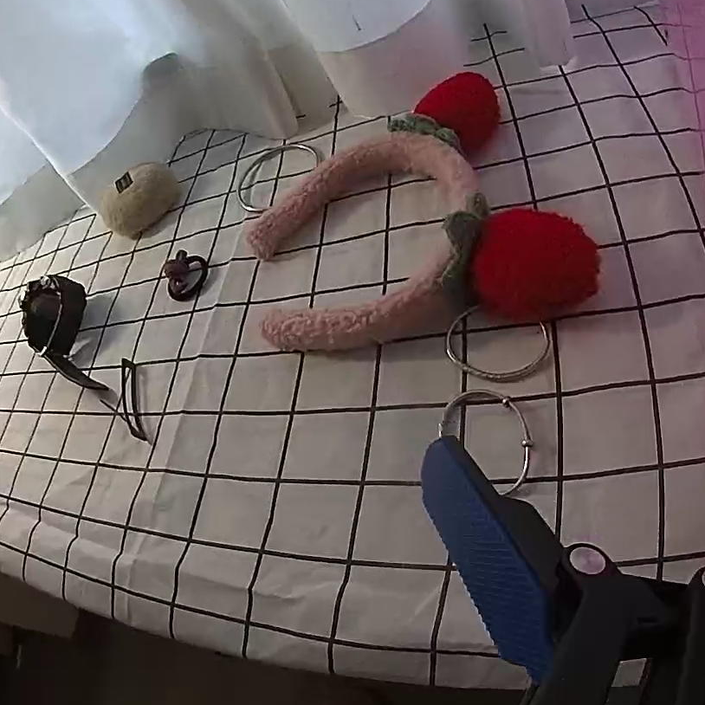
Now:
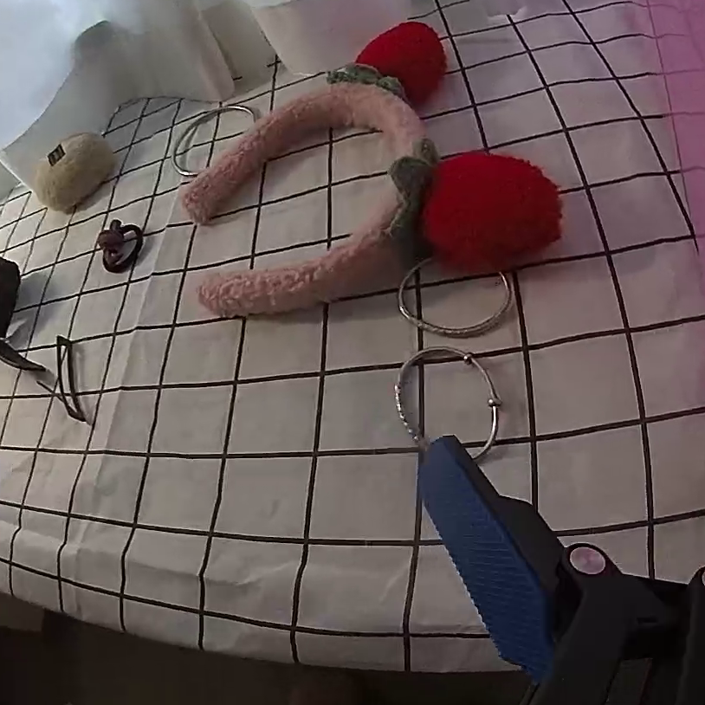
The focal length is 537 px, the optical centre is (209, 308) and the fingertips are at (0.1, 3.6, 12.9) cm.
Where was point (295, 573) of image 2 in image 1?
[337, 591]
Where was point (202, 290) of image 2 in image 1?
[264, 325]
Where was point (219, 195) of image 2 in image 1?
[282, 233]
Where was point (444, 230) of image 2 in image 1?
[492, 282]
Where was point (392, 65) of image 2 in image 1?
[449, 115]
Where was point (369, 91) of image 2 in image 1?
[426, 142]
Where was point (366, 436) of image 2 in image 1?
[409, 468]
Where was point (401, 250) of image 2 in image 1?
[451, 300]
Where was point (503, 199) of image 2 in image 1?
[547, 255]
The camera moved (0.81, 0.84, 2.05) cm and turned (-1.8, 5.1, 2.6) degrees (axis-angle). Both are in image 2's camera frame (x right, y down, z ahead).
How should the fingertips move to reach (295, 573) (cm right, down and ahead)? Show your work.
In image 1: (337, 591)
Lens distortion: too large to triangulate
Depth by eye ≈ 19.8 cm
Right of the camera ≈ 3.5 cm
Down from the camera ≈ 10.9 cm
From the fingertips = (right, down, depth) - fingertips = (3.5, 10.9, 19.8) - (0.1, 3.6, 12.9) = (3.4, 7.3, 6.9) cm
Would closing now pinch that exact spot? no
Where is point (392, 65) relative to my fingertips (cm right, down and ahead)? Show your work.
In image 1: (449, 115)
Lens distortion: too large to triangulate
Depth by eye ≈ 27.4 cm
Right of the camera ≈ 10.6 cm
Down from the camera ≈ -14.0 cm
From the fingertips = (right, down, depth) - fingertips = (10.6, -14.0, 27.4) - (0.1, 3.6, 12.9) = (10.5, -17.6, 14.5) cm
Would closing now pinch that exact spot? no
